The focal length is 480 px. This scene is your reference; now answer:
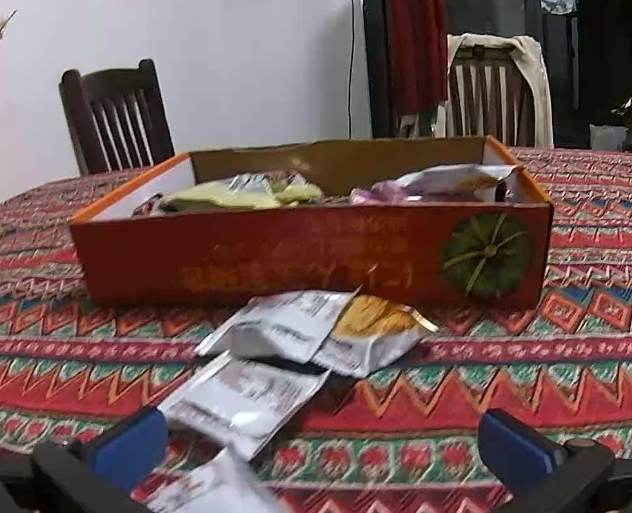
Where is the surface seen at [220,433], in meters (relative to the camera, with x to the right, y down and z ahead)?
(-0.042, 0.076, 0.195)

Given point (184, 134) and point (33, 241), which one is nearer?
point (33, 241)

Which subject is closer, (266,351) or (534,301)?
(266,351)

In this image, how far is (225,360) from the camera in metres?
0.26

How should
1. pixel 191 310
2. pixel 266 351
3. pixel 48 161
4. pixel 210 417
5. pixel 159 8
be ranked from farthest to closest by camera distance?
1. pixel 159 8
2. pixel 48 161
3. pixel 191 310
4. pixel 266 351
5. pixel 210 417

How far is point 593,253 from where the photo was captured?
35.5 centimetres

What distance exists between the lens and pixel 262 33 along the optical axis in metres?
1.90

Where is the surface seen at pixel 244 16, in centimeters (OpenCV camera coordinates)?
(-30.7, -104.0, 187.0)

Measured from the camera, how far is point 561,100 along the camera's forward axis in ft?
9.95

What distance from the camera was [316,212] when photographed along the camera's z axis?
0.921 ft

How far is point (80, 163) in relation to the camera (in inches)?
39.93

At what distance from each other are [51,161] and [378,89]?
1.38 meters

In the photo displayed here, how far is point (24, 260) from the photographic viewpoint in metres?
0.48

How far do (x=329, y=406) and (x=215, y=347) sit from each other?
0.268 feet

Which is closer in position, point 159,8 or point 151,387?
point 151,387

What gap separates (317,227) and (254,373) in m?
0.10

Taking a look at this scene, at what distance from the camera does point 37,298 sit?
0.38 meters

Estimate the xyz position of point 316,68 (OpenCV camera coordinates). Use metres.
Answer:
(0.002, -0.813, 1.962)

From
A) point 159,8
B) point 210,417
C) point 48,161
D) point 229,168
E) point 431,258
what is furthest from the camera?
point 159,8

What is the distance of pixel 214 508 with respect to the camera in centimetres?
14.5

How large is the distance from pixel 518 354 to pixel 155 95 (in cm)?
129.6

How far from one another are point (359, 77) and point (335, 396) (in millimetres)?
1943

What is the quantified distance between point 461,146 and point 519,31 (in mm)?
1840
